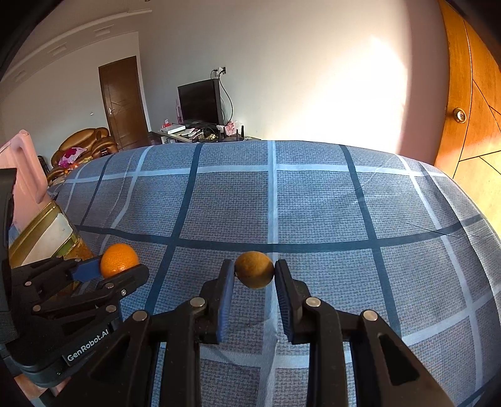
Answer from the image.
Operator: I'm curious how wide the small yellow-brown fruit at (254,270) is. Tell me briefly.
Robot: Approximately 2.6 centimetres.
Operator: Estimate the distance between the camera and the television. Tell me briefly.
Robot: Looks like 152.8 centimetres.
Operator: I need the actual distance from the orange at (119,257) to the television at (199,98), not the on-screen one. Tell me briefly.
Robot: I get 184.9 centimetres.
